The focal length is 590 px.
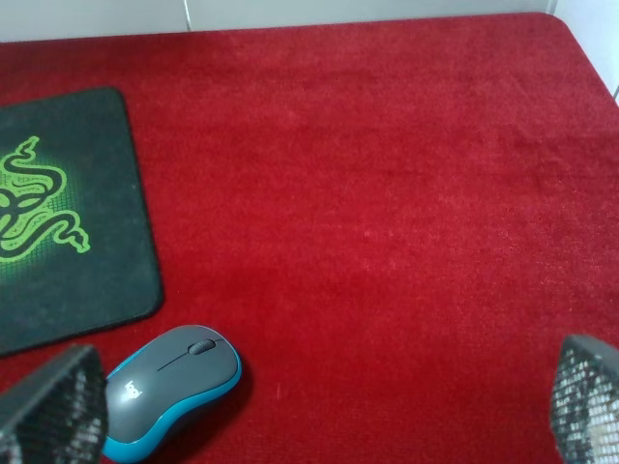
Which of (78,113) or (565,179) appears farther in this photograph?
(78,113)

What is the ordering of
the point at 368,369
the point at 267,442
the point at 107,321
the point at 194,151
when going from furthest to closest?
the point at 194,151 > the point at 107,321 > the point at 368,369 > the point at 267,442

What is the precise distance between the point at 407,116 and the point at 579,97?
0.539 ft

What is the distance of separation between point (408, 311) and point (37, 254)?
28.0 centimetres

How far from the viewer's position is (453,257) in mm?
443

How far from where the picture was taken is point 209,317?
415 mm

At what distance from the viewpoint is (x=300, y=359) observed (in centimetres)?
39.3

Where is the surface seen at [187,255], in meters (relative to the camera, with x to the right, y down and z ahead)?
(-0.095, 0.018, 0.450)

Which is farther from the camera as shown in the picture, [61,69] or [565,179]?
[61,69]

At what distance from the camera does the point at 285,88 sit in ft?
1.897

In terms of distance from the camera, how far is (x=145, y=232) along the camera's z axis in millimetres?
463

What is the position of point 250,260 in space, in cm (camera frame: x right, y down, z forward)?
(-4.6, 2.1, 44.6)

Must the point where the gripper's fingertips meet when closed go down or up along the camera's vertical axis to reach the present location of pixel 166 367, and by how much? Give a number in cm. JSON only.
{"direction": "down", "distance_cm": 5.1}

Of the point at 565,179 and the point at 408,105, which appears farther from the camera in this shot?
the point at 408,105

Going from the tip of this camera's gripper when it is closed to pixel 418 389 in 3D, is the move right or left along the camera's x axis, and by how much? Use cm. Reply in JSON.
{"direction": "right", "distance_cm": 6.6}

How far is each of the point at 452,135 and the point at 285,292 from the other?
219 millimetres

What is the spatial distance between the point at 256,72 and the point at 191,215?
7.62 inches

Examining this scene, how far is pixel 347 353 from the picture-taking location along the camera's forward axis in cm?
39.5

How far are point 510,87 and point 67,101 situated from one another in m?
0.424

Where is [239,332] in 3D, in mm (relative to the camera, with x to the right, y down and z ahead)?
(-50, 69, 407)

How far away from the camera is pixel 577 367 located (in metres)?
0.120

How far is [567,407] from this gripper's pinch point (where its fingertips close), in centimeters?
5.1

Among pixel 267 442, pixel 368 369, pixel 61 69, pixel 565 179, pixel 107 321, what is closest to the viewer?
pixel 267 442

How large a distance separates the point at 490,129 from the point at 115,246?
13.31 inches

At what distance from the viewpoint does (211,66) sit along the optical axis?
604 millimetres

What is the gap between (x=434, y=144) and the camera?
0.522 meters

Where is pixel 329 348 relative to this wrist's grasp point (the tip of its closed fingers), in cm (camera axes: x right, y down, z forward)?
(1.0, 4.9, 27.7)
